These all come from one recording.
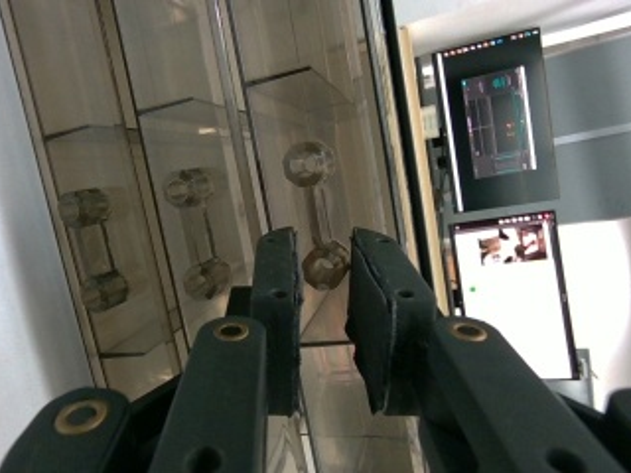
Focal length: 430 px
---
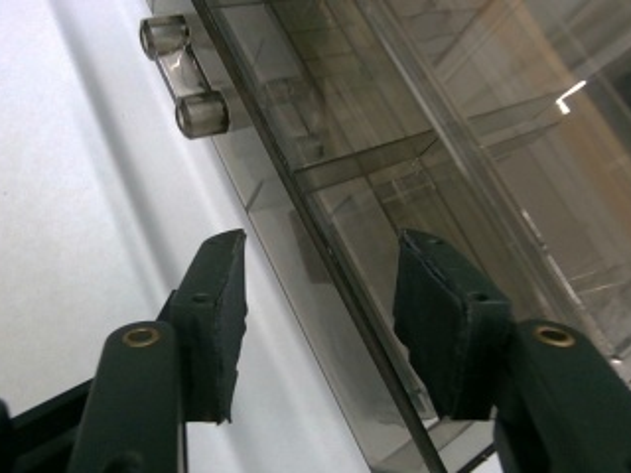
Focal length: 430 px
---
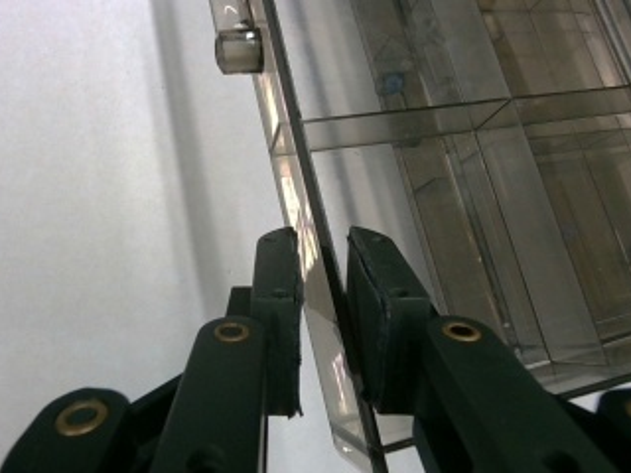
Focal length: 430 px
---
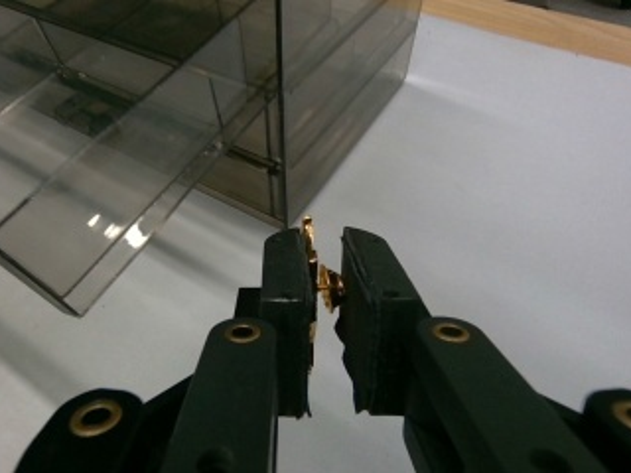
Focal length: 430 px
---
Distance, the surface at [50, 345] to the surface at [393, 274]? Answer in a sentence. It comes to 13.9cm.
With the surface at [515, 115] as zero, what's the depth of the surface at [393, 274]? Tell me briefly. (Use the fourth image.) Roughly -15.7cm.
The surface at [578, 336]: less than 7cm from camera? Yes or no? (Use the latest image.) No
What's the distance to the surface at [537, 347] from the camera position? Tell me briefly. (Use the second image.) 6.8cm.
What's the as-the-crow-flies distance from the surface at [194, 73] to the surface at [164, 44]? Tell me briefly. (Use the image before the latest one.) approx 1.9cm
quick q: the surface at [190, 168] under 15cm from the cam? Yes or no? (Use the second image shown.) No
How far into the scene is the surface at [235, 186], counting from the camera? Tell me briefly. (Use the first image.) About 9.5cm.
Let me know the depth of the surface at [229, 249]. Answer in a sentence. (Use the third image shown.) The surface at [229, 249] sits about 17.3cm away.
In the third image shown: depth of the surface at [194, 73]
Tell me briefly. Depth: 18.9cm.
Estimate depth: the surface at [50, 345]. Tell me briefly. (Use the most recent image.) 15.4cm from the camera.
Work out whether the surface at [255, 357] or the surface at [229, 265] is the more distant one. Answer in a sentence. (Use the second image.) The surface at [255, 357] sits farther back.
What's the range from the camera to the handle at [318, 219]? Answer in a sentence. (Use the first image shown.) It's 9.5cm away.
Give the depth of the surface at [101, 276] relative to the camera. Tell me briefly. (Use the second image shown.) Approximately 16.4cm.
